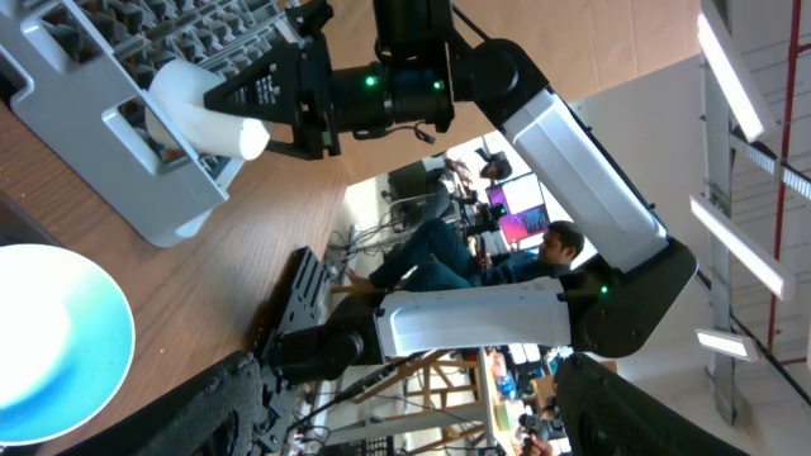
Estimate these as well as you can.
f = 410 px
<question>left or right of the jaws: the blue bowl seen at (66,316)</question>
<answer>left</answer>
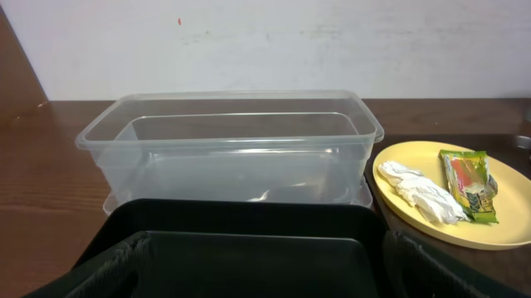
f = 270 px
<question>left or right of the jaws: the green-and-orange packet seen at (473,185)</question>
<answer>right</answer>
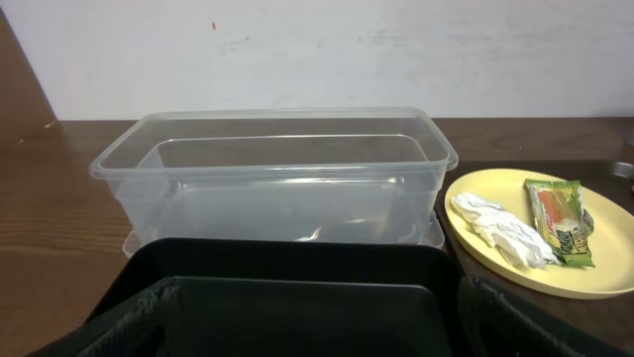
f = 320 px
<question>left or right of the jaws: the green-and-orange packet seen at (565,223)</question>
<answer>right</answer>
